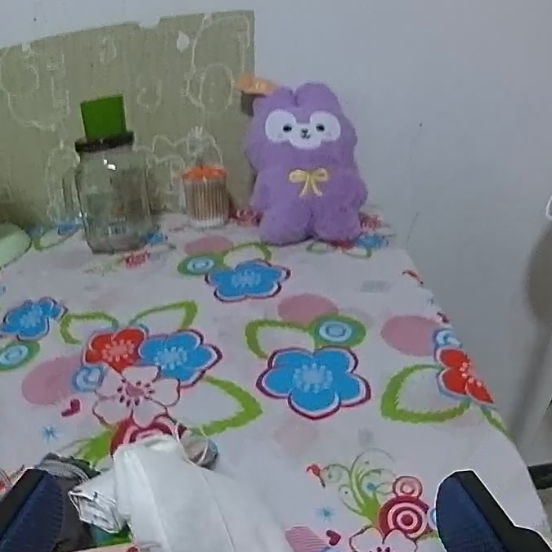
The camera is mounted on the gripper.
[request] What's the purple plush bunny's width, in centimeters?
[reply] 11.9
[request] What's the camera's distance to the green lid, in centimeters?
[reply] 51.9
